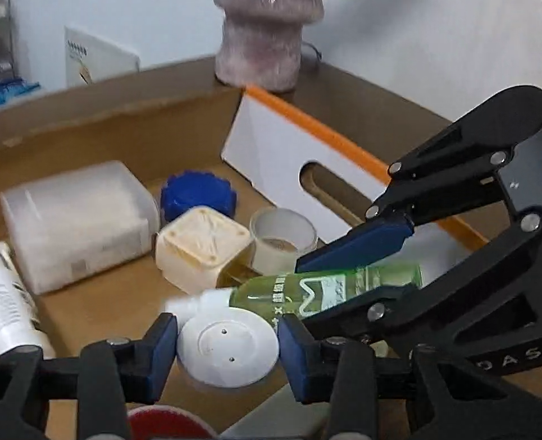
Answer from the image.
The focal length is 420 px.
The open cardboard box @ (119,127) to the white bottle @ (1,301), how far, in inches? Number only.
5.5
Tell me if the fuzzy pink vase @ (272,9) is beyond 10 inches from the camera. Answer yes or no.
yes
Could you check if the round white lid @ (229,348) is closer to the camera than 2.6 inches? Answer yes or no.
no
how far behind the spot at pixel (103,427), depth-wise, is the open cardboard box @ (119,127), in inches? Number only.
7.9
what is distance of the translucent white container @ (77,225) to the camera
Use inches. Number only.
8.4
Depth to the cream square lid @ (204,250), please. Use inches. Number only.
8.9
